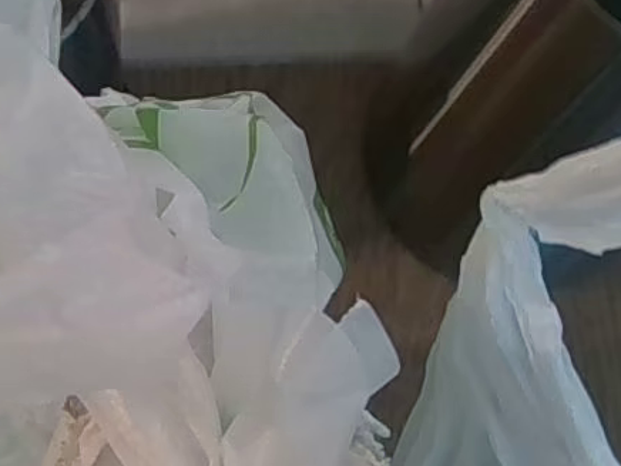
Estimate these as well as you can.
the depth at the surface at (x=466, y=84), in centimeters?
61.7cm

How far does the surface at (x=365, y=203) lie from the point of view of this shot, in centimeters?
75.9cm

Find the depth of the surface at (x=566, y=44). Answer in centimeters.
52.3cm

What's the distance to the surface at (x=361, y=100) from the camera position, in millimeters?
793mm

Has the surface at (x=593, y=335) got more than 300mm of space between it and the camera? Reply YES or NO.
YES

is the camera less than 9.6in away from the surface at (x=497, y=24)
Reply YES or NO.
NO

